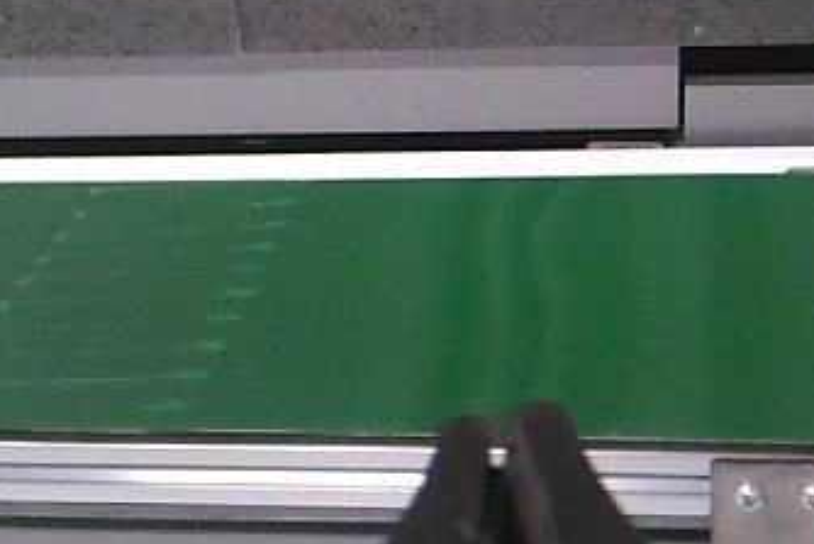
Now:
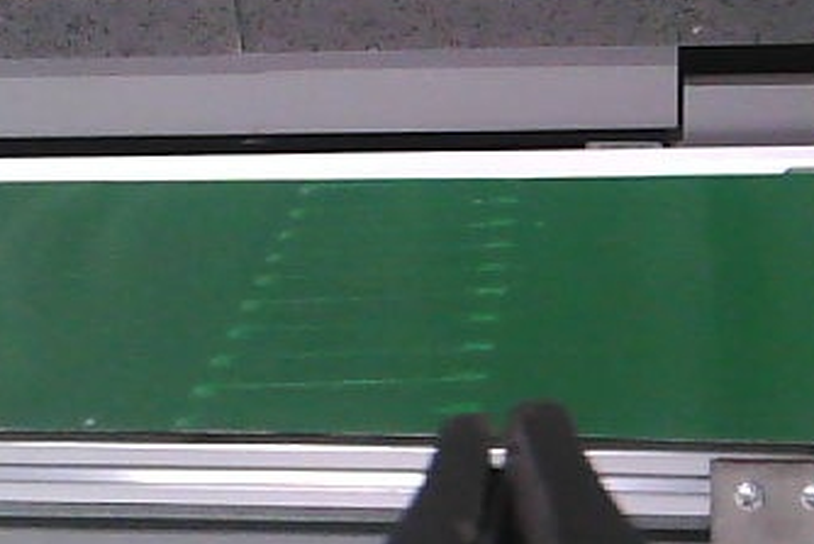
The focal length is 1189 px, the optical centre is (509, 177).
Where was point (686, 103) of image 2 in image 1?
[687, 103]
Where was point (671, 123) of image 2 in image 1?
[672, 123]
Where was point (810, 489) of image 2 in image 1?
[811, 489]
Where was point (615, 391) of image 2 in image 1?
[615, 391]
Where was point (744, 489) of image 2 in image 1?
[745, 489]
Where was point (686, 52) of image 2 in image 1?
[687, 52]
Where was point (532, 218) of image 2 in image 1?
[532, 218]
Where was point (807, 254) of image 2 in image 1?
[808, 254]
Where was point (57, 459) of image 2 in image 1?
[56, 459]
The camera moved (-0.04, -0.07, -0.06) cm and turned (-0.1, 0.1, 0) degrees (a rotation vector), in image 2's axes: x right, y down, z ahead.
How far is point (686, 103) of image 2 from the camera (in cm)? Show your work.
Same point in image 1: (687, 103)
Lens distortion: small
Corrected for the turn = (687, 103) rotated by (0.1, -0.1, 0) degrees = (685, 101)
Disparity in y = 101 - 103 = -2 px, too small to triangulate
Depth by eye ≈ 61.9 cm
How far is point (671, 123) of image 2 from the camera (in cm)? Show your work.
Same point in image 1: (672, 123)
Lens distortion: small
Corrected for the turn = (672, 123) rotated by (0.1, -0.1, 0) degrees = (670, 121)
Disparity in y = 121 - 123 = -2 px, too small to triangulate
Depth by eye ≈ 62.5 cm
